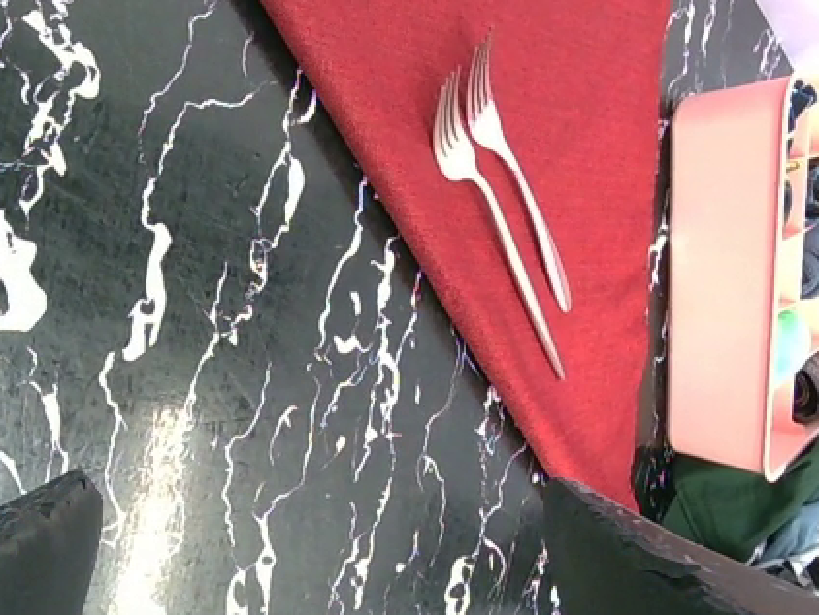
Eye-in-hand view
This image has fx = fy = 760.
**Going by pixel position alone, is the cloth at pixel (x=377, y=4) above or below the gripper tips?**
Above

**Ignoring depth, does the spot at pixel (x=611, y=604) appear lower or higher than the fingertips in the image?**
Lower

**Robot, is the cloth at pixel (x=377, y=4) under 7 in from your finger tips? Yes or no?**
No

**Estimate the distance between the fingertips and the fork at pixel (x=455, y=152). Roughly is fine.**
11 in

